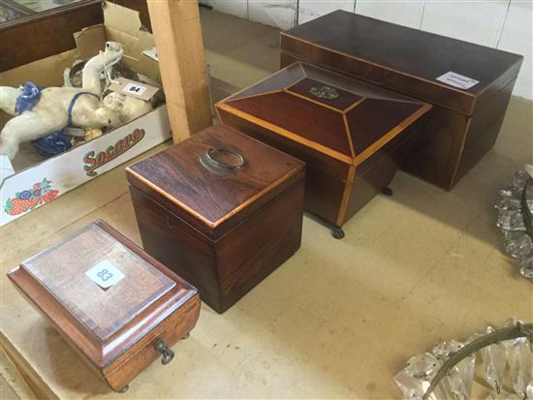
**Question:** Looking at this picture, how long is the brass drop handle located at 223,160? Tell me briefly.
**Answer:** 5.5 centimetres, roughly.

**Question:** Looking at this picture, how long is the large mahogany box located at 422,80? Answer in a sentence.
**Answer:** I'd guess 31.0 centimetres.

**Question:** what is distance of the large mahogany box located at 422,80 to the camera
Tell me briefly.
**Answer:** Maybe 97.1 centimetres.

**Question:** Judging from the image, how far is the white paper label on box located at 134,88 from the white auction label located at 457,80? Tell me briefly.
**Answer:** ~49.4 centimetres

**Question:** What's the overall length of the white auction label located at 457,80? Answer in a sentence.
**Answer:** I make the white auction label located at 457,80 about 5.4 centimetres.

